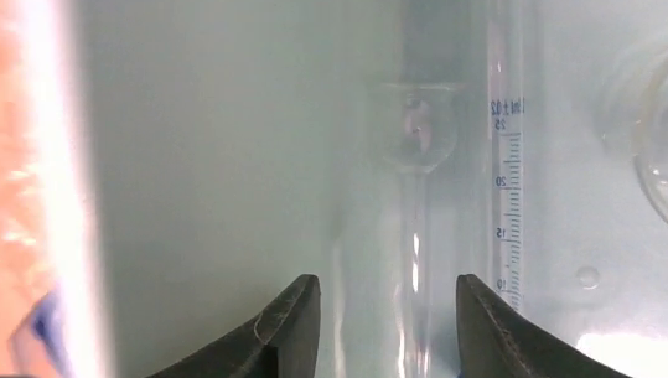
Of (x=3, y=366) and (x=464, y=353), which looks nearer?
(x=464, y=353)

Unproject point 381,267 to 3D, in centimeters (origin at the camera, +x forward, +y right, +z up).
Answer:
(22.7, 2.0, -3.3)

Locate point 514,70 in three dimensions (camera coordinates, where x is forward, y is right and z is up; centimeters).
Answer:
(19.8, 6.8, 4.4)

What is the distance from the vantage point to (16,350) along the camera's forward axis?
1.015 ft

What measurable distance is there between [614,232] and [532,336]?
0.408ft

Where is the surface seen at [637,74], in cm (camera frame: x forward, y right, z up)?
(18.4, 10.8, 4.1)

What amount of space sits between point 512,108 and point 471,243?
5.5 centimetres

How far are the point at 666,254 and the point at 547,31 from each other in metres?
0.095

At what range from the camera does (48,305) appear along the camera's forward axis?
0.296 meters

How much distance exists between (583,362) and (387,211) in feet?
0.476

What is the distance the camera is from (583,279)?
0.658 feet

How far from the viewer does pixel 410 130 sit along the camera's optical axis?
0.217 metres

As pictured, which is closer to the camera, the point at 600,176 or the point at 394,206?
the point at 600,176

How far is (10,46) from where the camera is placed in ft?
0.910

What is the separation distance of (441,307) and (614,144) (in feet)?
0.309

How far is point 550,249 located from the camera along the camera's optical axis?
8.00 inches

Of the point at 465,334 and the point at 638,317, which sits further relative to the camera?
the point at 638,317

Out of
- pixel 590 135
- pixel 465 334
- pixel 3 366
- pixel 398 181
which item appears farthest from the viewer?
pixel 3 366

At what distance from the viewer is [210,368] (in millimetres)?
84

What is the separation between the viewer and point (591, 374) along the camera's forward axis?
0.074m

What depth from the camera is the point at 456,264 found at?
0.712 feet

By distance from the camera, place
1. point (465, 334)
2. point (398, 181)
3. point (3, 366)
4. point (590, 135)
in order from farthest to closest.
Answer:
point (3, 366) > point (398, 181) > point (590, 135) > point (465, 334)

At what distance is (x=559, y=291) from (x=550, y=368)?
139mm
